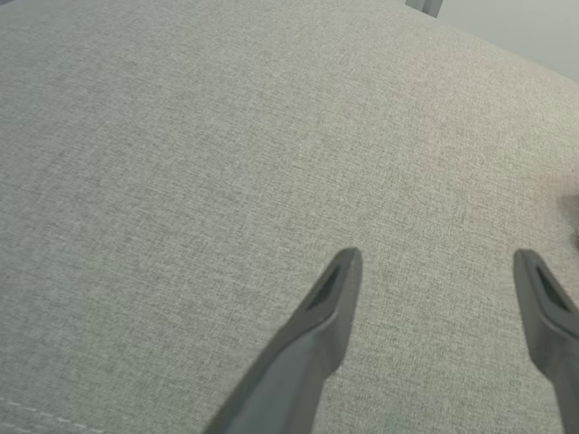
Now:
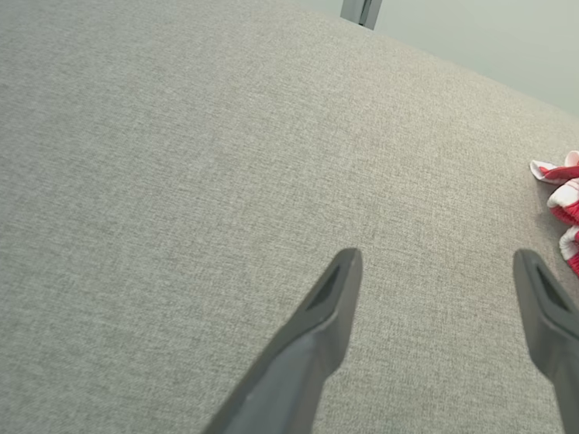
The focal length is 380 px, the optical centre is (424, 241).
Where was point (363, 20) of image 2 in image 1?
[425, 12]
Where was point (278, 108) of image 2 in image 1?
[370, 94]
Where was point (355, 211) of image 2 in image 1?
[444, 195]
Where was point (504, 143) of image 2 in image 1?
out of view
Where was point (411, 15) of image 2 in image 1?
[474, 7]
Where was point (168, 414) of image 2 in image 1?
hidden
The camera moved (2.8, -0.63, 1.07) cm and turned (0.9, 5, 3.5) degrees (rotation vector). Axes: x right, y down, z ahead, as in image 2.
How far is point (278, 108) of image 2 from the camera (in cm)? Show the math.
Match in image 1: (370, 94)
Lens distortion: small
Without the rotation = (370, 94) rotated by (-0.9, -5, -3.5) degrees = (327, 103)
Disparity in x = 327 - 278 = 49 px
Pixels from centre = 327 - 424 = -97 px
Depth = (focal length · move right - pixels from centre · move ahead) / disparity = (380 · 2.8 - (-97) · 1.07) / 49 = (1064 - (-103.79)) / 49 = 1167.79 / 49 = 23.8 cm
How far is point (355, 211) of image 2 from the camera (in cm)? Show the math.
Match in image 1: (444, 195)
Lens distortion: small
Without the rotation = (444, 195) rotated by (-0.9, -5, -3.5) degrees = (408, 201)
Disparity in x = 408 - 355 = 53 px
Pixels from centre = 408 - 424 = -16 px
Depth = (focal length · move right - pixels from centre · move ahead) / disparity = (380 · 2.8 - (-16) · 1.07) / 53 = (1064 - (-17.12)) / 53 = 1081.12 / 53 = 20.4 cm
